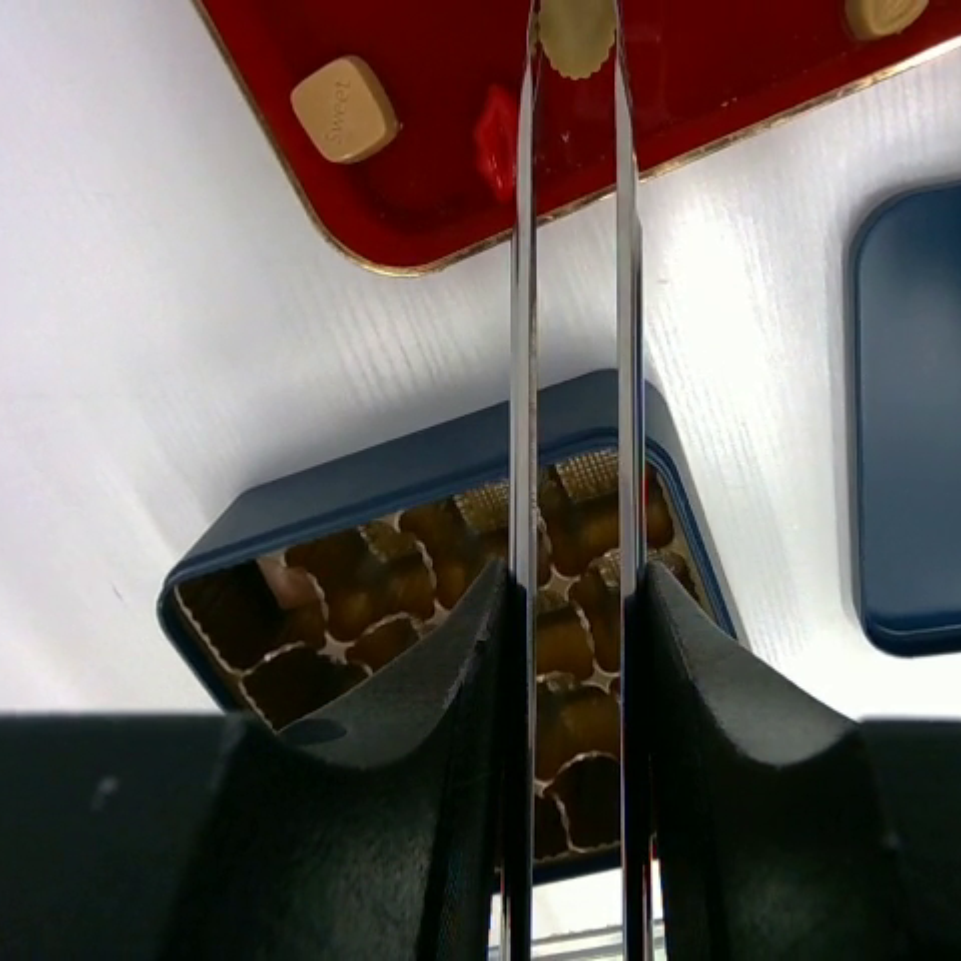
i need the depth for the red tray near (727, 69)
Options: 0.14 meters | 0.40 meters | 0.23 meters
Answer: 0.23 meters
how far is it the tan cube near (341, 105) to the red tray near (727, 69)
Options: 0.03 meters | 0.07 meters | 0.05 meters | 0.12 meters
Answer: 0.12 meters
